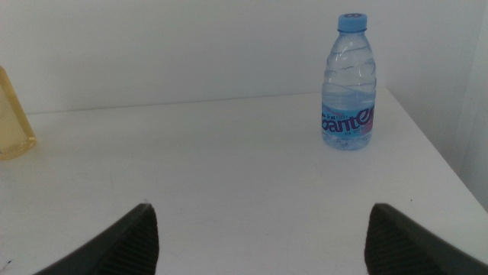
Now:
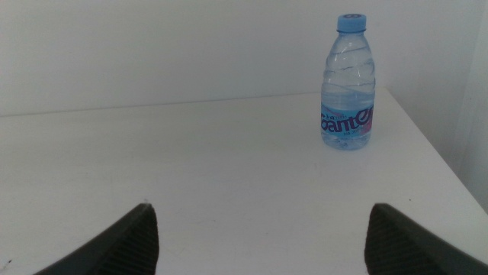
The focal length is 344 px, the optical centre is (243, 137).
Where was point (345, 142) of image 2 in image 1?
[346, 142]
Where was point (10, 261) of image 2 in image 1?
[9, 262]
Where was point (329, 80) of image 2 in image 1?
[329, 80]
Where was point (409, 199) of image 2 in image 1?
[410, 200]
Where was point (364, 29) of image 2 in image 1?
[364, 28]
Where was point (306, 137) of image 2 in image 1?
[307, 137]
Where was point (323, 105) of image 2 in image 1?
[324, 104]
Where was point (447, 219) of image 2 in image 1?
[448, 220]
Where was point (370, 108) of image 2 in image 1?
[371, 108]
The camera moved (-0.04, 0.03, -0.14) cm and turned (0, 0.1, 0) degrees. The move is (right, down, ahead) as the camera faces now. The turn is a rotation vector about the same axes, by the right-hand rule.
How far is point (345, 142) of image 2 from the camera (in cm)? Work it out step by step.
In image 1: (346, 142)
Lens distortion: small
Corrected for the turn = (346, 142) rotated by (0, -0.1, 0) degrees = (345, 142)
Shift in x = 345 - 345 = 0 px, too small to triangulate
Estimated depth ≈ 44.2 cm
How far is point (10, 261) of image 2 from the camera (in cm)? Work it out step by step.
In image 1: (9, 262)
Lens distortion: small
Corrected for the turn = (9, 262) rotated by (0, -0.1, 0) degrees = (8, 262)
Shift in x = 8 - 10 = -2 px, too small to triangulate
Estimated depth ≈ 33.8 cm
